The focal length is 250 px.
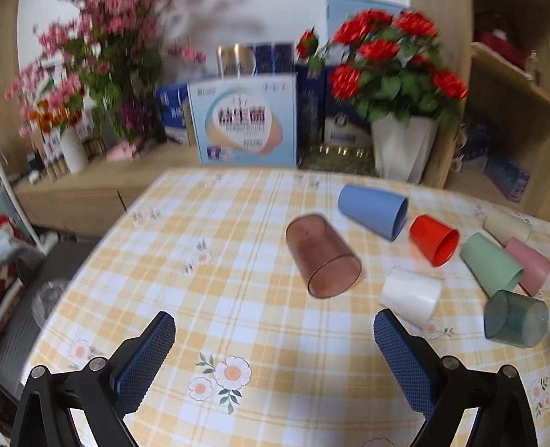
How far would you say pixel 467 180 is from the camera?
600 mm

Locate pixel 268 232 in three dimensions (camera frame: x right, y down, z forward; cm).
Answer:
(-1.0, 1.3, 38.9)

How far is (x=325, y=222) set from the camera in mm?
311

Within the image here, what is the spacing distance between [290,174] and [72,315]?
50.1 cm

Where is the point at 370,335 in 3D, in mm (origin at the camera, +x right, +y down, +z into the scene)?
(108, 125, 243)

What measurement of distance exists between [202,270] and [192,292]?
0.038 metres

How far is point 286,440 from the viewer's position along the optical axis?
0.160 m

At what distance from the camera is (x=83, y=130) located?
85.0cm

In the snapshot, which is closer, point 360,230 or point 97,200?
point 360,230

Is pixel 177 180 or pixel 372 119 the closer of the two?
pixel 372 119

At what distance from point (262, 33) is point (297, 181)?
566mm

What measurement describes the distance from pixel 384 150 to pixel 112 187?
2.525ft

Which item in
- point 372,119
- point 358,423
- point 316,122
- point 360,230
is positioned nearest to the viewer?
point 358,423

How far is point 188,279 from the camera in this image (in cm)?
31.6

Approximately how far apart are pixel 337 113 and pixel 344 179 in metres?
0.301

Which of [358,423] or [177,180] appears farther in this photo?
[177,180]

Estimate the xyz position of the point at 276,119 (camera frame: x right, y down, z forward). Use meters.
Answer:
(0.003, -0.253, 0.562)

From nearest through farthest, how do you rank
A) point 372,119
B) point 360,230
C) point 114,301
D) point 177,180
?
point 114,301 → point 360,230 → point 372,119 → point 177,180

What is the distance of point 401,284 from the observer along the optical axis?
0.785ft

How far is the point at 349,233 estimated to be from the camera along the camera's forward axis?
15.00 inches

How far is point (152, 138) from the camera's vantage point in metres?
0.831

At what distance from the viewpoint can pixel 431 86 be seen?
32.7 centimetres

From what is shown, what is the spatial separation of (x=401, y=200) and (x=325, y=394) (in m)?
0.276
